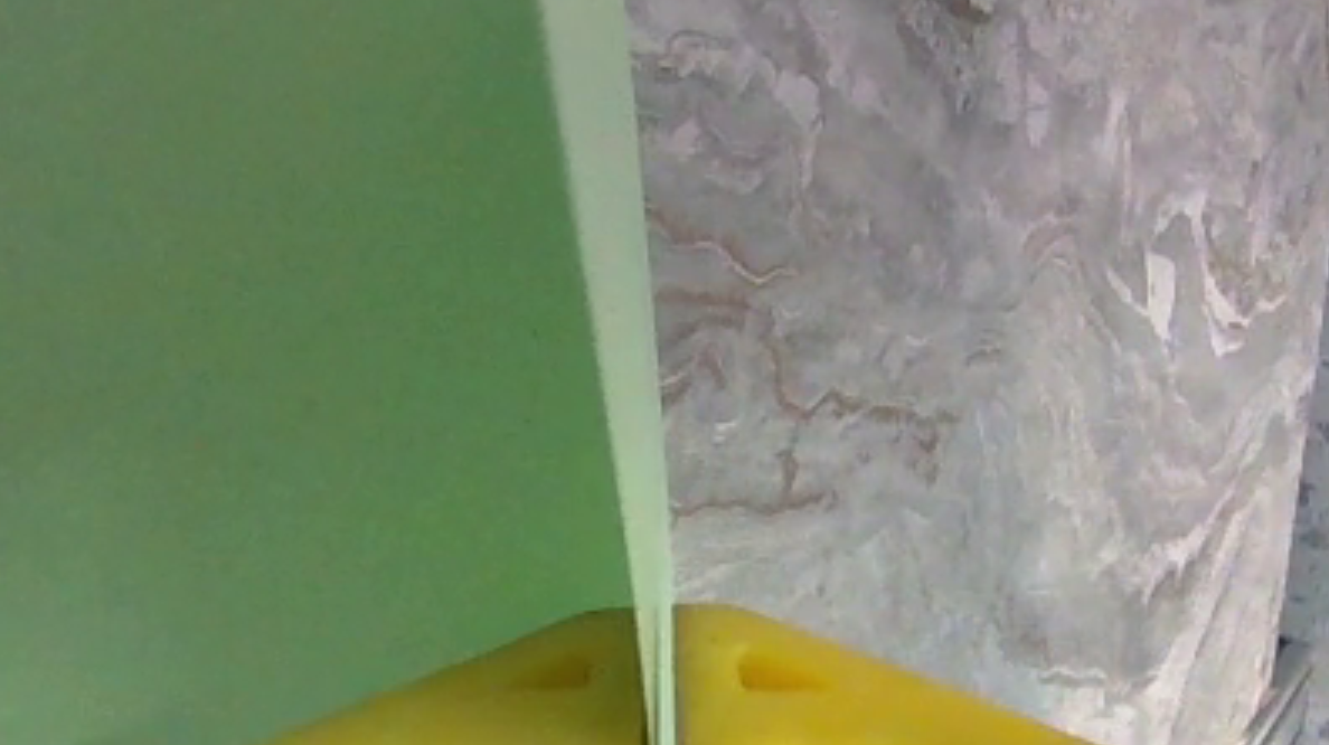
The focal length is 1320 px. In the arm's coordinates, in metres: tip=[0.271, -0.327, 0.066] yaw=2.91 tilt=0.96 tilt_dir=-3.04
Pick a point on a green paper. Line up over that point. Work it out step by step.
Green paper: pixel (159, 283)
Spot straight below the gripper: (291, 531)
Offset right in the image ≈ -0.009 m
Offset up in the image ≈ 0.025 m
Image right, in the arm's axes = (cos(yaw), sin(yaw)) = (cos(2.91), sin(2.91)) = (-0.973, 0.230)
Image up, in the arm's axes = (-sin(yaw), cos(yaw)) = (-0.230, -0.973)
Move = offset right × image right + offset up × image up = -0.009 × (-0.973, 0.230) + 0.025 × (-0.230, -0.973) = (0.003, -0.026) m
New position = tip + move = (0.271, -0.327) + (0.003, -0.026) = (0.274, -0.353) m
Length of the move = √(0.003² + (-0.026)²) = 0.026 m
Lined up to begin with (within 0.02 m)? 0.026 ≥ 0.02, so no
